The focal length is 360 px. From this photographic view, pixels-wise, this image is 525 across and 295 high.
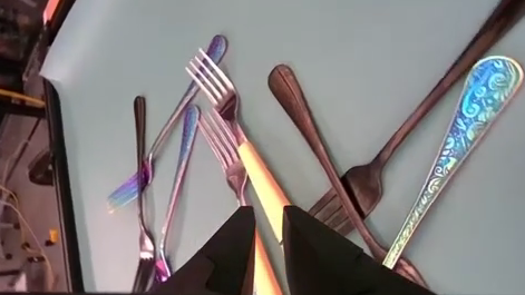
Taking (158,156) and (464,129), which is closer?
(464,129)

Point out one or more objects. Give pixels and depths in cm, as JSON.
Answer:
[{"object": "orange-handled fork", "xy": [259, 174], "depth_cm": 24.1}]

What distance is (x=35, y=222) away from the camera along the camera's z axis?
9.777ft

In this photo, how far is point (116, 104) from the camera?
40.4 centimetres

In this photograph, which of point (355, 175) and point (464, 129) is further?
point (355, 175)

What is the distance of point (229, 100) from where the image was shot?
0.908 feet

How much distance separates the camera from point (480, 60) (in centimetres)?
17.4

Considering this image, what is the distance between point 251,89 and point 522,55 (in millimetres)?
158

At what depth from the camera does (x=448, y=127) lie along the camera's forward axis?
0.180 metres

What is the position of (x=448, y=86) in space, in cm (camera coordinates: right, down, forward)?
(8.9, -2.9, 18.0)

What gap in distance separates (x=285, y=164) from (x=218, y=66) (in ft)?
0.355

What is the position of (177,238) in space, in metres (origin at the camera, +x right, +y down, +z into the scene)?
(-0.075, 0.080, 0.307)

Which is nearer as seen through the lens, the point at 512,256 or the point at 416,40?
the point at 512,256

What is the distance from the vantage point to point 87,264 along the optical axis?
0.414m

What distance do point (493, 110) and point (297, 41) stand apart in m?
0.123

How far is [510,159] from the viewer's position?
0.162 meters

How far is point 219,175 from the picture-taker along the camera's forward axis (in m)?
0.279
